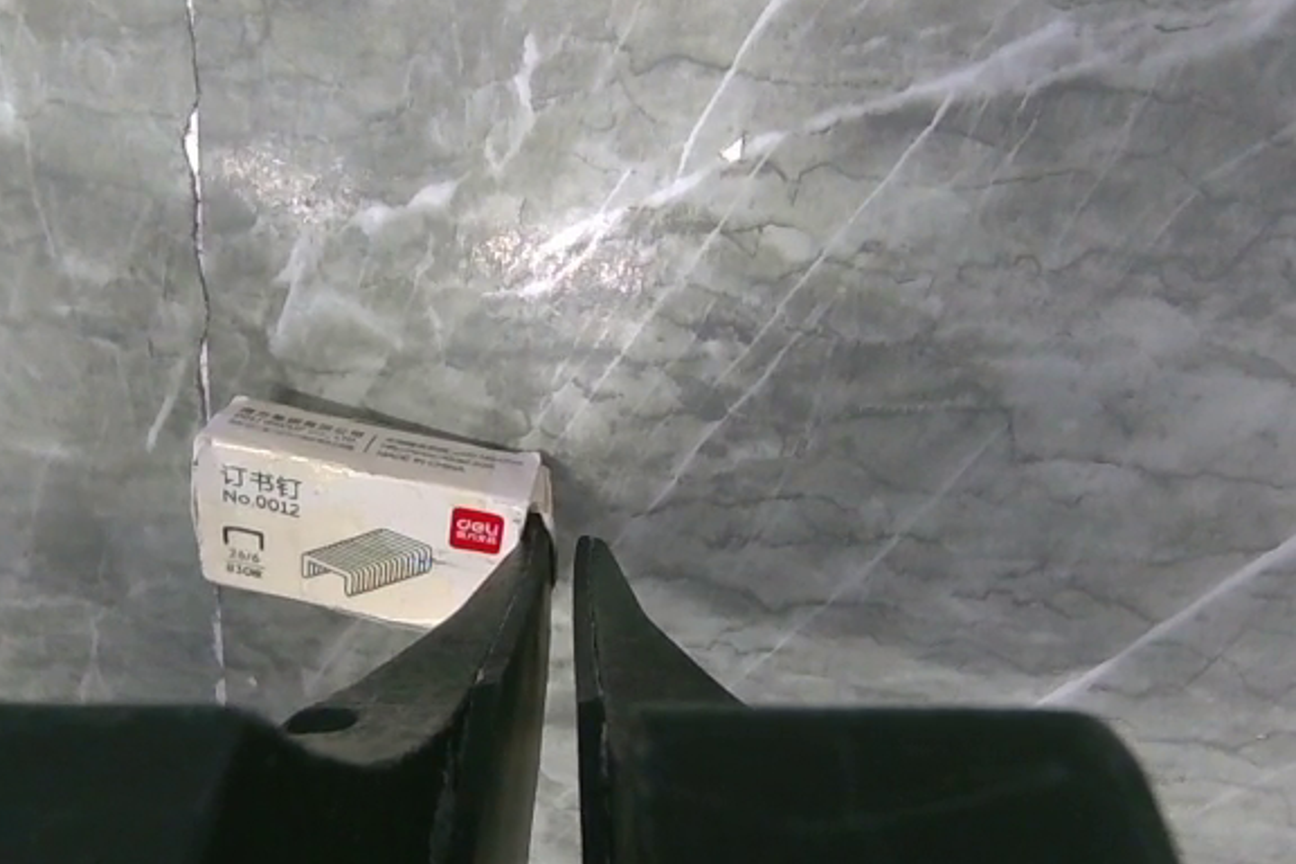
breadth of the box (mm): 33
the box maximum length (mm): 55
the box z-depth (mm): 145
